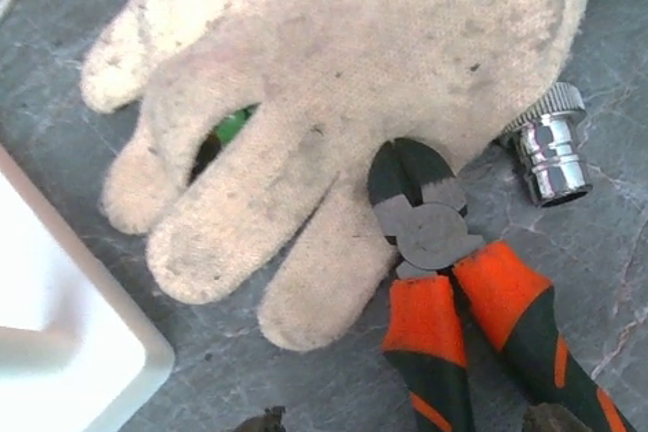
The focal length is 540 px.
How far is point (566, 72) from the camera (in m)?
0.15
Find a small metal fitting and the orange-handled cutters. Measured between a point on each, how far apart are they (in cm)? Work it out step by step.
Small metal fitting: pixel (552, 159), depth ≈ 13.2 cm
Orange-handled cutters: pixel (427, 318), depth ≈ 12.6 cm
Difference in the image plane ≈ 5.0 cm
Depth difference = 13.2 − 12.6 = 0.6 cm
Straight-line distance = √(difference in the image plane² + depth difference²) = √(5.0² + 0.6²) = 5.0 cm
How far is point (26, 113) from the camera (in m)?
0.18
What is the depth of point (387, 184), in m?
0.14
